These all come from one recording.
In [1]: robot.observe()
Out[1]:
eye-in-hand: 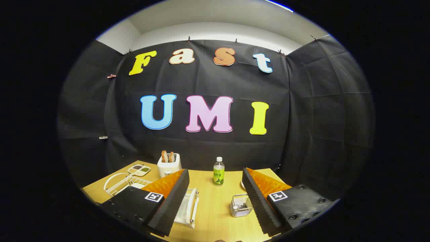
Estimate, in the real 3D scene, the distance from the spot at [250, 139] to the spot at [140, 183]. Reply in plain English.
The distance separating the spot at [250, 139] and the spot at [140, 183] is roughly 847 mm.
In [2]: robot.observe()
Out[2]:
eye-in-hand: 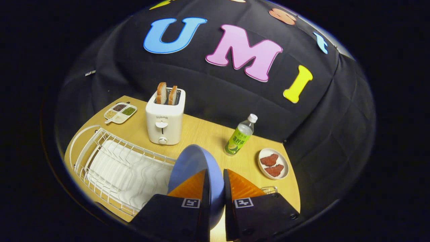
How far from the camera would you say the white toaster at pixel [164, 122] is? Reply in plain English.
Looking through the camera, the white toaster at pixel [164, 122] is about 284 mm away.
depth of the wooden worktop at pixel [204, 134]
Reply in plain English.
The picture puts the wooden worktop at pixel [204, 134] at a depth of 486 mm.
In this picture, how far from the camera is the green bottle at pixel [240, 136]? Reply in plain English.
The green bottle at pixel [240, 136] sits 357 mm from the camera.
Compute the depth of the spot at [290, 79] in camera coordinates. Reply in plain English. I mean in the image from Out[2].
The spot at [290, 79] sits 493 mm from the camera.
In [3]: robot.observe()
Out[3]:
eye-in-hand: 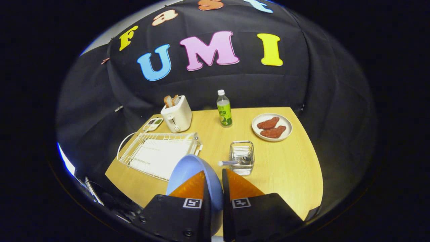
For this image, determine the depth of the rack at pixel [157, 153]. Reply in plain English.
In camera coordinates, the rack at pixel [157, 153] has a depth of 480 mm.
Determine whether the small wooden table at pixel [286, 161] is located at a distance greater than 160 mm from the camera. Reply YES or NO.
YES
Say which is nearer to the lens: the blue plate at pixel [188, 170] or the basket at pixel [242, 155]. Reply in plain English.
Of the basket at pixel [242, 155] and the blue plate at pixel [188, 170], the one nearer the lens is the blue plate.
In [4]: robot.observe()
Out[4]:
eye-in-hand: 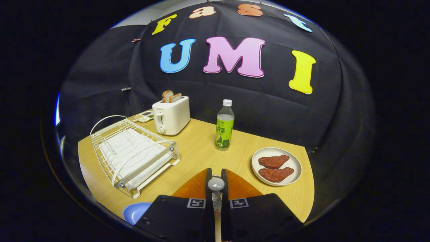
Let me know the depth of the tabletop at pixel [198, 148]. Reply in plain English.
Looking through the camera, the tabletop at pixel [198, 148] is about 414 mm away.
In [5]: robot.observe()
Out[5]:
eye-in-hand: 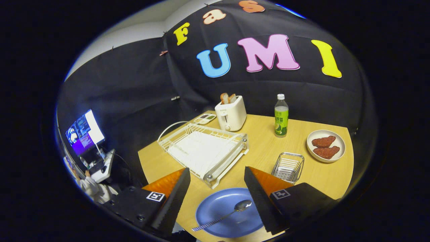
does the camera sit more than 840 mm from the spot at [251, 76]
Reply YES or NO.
NO
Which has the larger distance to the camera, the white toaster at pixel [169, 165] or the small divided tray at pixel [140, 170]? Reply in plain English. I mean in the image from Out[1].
Between the small divided tray at pixel [140, 170] and the white toaster at pixel [169, 165], the one that lies farther from the camera is the small divided tray.
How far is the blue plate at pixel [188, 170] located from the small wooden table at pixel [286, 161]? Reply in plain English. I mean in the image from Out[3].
As the crow flies, the blue plate at pixel [188, 170] to the small wooden table at pixel [286, 161] is 341 mm.
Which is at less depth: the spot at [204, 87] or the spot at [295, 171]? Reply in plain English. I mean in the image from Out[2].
Of the two, the spot at [204, 87] and the spot at [295, 171], the one nearest the camera is the spot at [204, 87].
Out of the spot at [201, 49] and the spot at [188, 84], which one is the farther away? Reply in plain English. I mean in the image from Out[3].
Comparing the spot at [188, 84] and the spot at [201, 49], the more distant object is the spot at [188, 84].
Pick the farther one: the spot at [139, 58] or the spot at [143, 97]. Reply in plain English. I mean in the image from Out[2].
Comparing the spot at [139, 58] with the spot at [143, 97], the object at greater depth is the spot at [143, 97].
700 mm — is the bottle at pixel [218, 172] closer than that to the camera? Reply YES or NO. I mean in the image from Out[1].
YES
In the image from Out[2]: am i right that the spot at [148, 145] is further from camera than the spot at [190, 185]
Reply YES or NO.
YES
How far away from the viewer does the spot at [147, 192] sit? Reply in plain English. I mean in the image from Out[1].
Measured from the camera, the spot at [147, 192] is 62 mm away.
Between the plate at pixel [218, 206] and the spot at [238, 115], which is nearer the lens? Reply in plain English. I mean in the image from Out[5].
Between the spot at [238, 115] and the plate at pixel [218, 206], the lens is nearest to the plate at pixel [218, 206].
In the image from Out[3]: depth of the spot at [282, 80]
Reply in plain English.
Seen from the camera, the spot at [282, 80] lies at a depth of 614 mm.
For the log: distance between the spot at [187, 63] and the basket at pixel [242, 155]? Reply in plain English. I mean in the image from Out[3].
The estimated distance from the basket at pixel [242, 155] to the spot at [187, 63] is 689 mm.
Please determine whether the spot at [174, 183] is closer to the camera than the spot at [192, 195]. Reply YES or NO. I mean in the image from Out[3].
NO
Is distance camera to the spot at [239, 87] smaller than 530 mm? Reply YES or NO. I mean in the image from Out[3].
NO
